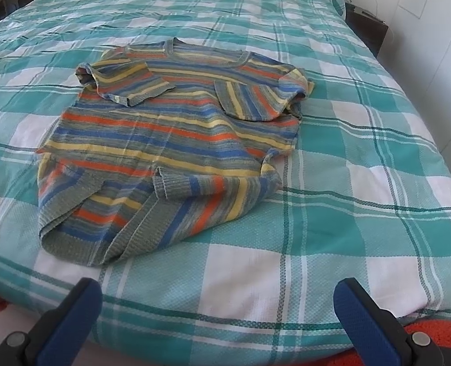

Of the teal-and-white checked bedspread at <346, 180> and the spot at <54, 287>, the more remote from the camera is the teal-and-white checked bedspread at <346, 180>.
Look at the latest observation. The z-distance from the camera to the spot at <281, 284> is 25 centimeters.
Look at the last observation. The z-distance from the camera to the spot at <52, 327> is 7 centimeters.
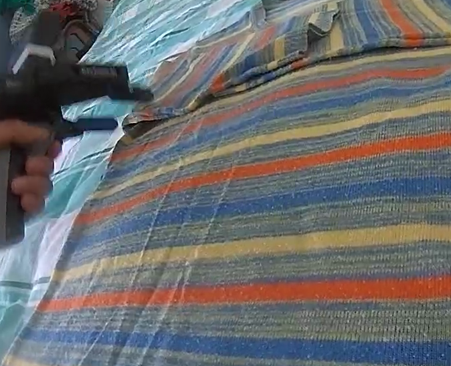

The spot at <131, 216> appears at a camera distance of 29 centimeters.
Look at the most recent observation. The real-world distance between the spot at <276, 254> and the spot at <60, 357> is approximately 16 centimeters.
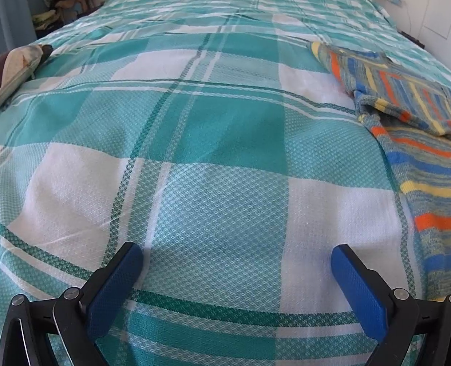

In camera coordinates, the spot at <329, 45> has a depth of 27 centimeters.
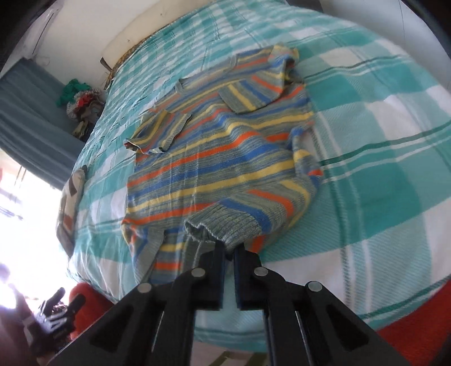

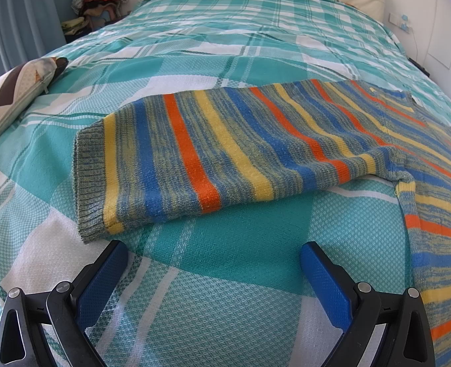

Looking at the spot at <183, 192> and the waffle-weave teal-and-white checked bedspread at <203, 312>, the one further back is the spot at <183, 192>.
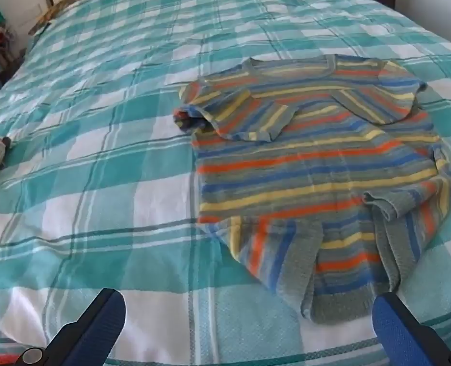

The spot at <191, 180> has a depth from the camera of 38 centimeters.
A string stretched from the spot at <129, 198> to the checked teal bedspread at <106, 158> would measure 12 centimeters.
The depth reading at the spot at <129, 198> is 38 centimeters.
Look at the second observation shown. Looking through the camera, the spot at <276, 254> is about 18 centimeters away.
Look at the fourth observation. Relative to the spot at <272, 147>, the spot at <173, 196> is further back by 6 centimeters.
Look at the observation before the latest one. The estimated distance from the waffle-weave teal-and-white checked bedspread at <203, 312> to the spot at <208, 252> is 3 centimeters.
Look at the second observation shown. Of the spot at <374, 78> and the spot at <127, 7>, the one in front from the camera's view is the spot at <374, 78>.
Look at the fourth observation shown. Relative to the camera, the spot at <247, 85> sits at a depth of 28 centimeters.
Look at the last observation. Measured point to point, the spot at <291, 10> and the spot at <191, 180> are 85 centimeters apart.
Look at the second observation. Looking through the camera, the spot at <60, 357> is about 23 centimeters away.
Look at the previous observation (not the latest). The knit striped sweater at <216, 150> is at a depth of 12 centimeters.
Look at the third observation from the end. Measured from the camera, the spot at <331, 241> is 13 centimeters away.
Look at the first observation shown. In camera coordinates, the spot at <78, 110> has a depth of 37 centimeters.
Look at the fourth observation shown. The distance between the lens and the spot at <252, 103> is 25 centimeters.
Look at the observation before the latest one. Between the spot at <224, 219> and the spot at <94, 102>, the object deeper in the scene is the spot at <94, 102>.
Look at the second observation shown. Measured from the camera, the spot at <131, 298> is 22 centimeters away.
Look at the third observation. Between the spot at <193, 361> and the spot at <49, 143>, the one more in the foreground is the spot at <193, 361>.
